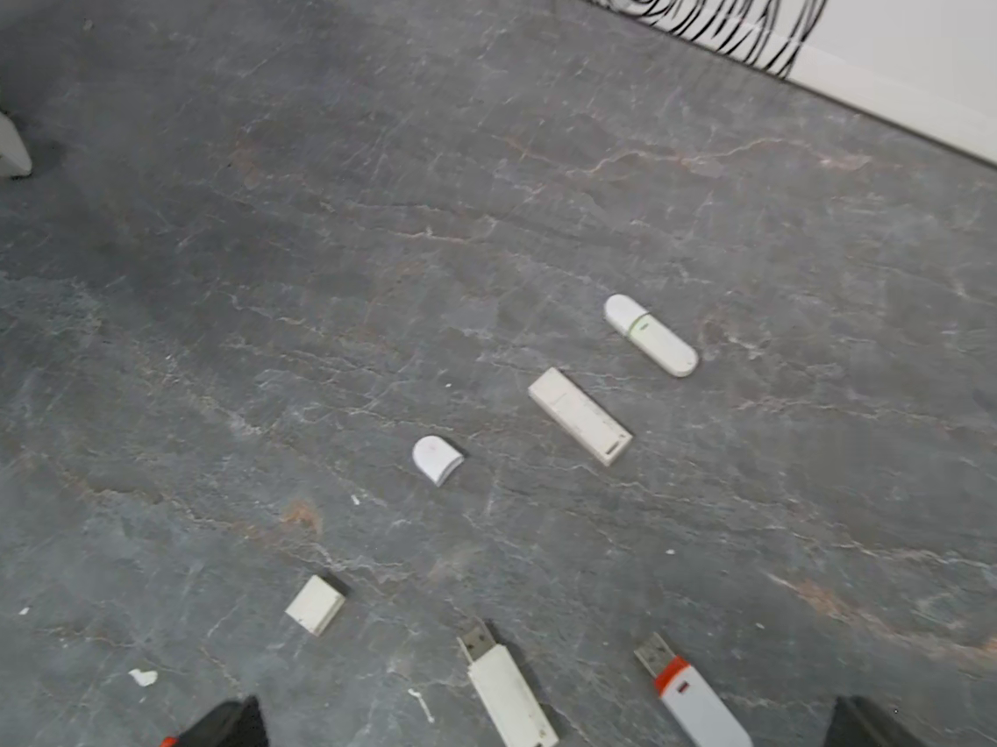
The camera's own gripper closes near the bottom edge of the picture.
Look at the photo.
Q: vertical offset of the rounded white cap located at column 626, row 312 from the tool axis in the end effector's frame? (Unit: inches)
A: 0.9 in down.
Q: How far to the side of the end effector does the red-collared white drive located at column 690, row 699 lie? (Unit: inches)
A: 2.2 in right.
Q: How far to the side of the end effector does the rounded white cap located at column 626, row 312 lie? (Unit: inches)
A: 1.6 in right.
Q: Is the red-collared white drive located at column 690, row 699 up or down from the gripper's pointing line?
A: Down.
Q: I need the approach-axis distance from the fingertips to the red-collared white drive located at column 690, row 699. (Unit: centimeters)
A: ~9.7 cm.
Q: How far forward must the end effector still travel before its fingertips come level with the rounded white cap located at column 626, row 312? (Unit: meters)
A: ~0.251 m.
